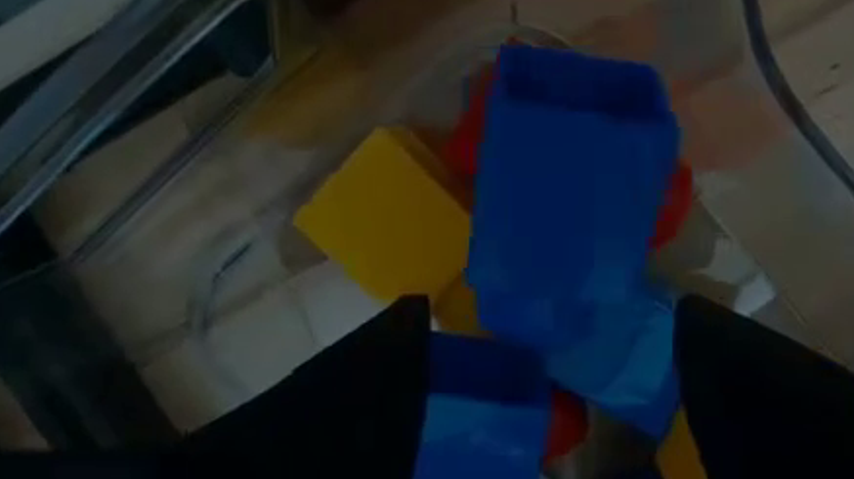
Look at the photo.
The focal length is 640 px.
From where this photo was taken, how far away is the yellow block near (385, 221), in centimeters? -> 14.8
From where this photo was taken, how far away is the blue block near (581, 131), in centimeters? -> 11.2
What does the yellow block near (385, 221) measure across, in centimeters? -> 3.8
